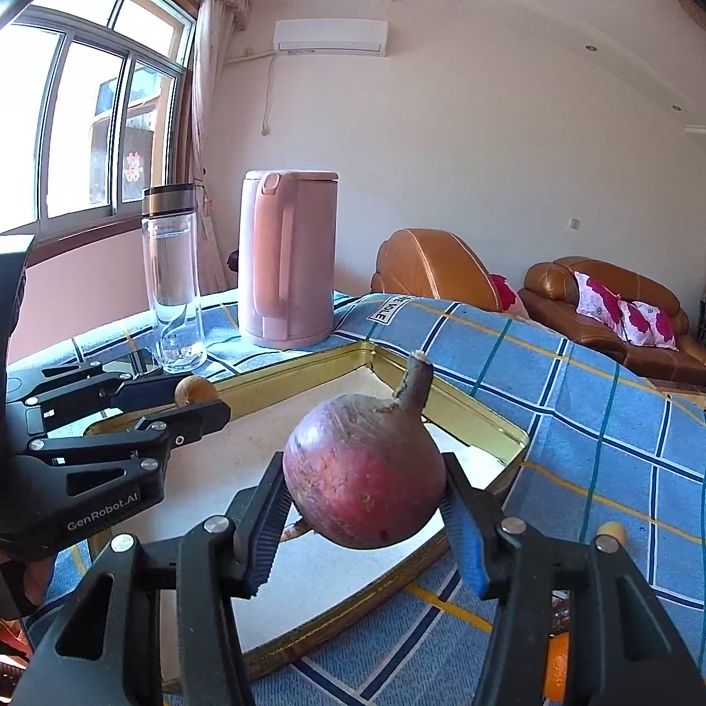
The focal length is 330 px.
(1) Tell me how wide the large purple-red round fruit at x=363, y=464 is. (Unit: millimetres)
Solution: 44 millimetres
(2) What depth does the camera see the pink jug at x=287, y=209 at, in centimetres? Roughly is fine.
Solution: 31 centimetres
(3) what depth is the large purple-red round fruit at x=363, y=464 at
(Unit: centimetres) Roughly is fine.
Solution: 8 centimetres
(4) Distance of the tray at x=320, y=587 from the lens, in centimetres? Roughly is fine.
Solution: 16 centimetres
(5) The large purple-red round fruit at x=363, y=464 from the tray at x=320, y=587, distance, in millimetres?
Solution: 127 millimetres
